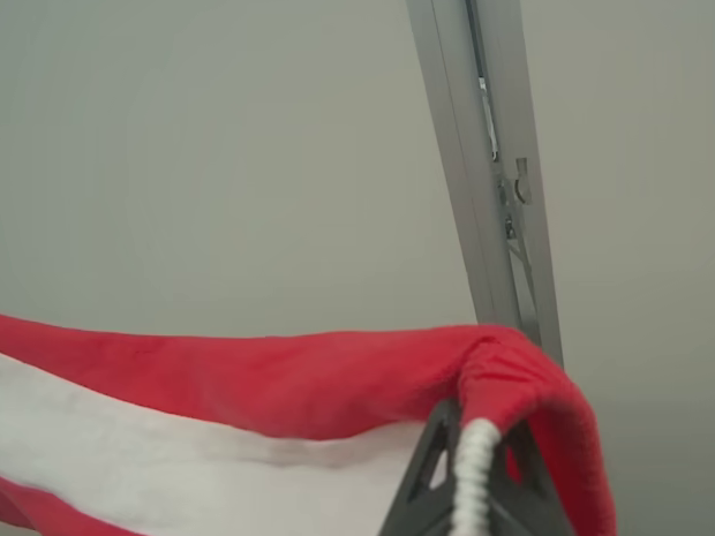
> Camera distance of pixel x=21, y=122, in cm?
77.2 cm
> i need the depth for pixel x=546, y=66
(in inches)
15.9 in
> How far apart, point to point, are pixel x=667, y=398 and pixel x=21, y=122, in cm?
78.0 cm
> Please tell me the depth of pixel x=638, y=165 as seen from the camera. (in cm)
39.4 cm
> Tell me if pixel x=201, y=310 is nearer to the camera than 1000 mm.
Yes
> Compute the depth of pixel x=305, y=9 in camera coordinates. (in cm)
49.2 cm
